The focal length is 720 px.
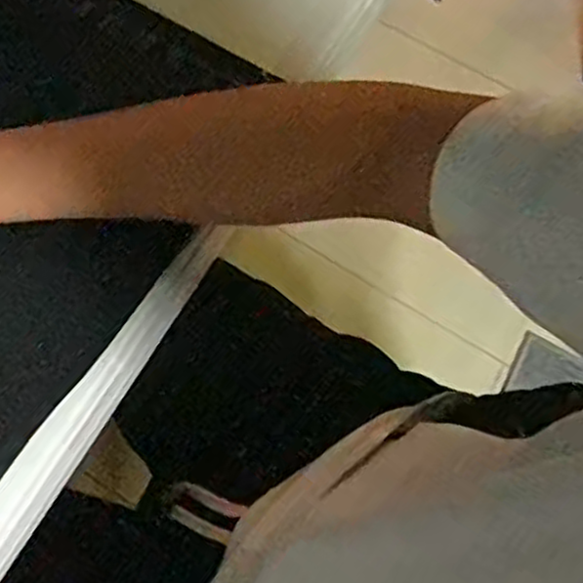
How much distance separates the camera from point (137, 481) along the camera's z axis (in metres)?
0.63

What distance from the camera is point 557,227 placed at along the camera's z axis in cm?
29.8

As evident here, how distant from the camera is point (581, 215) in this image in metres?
0.29

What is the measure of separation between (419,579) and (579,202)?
0.591ft

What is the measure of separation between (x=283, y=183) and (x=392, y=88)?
7.2cm

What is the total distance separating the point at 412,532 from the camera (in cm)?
36.3

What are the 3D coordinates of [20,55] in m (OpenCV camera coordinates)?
(-0.185, -0.163, 0.463)

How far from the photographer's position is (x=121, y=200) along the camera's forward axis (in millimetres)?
378

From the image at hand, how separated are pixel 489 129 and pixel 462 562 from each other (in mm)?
182

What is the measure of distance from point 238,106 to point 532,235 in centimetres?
15.5

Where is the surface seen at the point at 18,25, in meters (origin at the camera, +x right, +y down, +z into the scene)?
(-0.188, -0.183, 0.462)

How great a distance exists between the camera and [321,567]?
40.3 centimetres

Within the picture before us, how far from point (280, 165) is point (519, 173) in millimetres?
122

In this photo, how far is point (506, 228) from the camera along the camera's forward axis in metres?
0.31

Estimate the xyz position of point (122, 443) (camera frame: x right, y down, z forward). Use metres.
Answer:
(-0.149, 0.131, 0.628)

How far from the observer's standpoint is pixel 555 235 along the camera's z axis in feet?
0.98

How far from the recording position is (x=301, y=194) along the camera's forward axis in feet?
1.25
